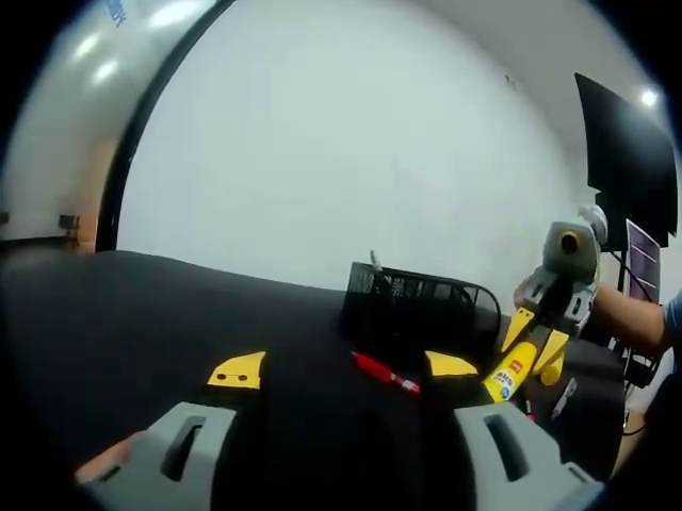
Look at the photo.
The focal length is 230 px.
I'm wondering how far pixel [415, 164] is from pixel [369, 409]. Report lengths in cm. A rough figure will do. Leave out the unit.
73
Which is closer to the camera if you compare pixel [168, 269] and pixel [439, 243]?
pixel [168, 269]
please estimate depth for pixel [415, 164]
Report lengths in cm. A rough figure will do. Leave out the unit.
69
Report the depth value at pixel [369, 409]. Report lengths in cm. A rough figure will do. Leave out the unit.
14
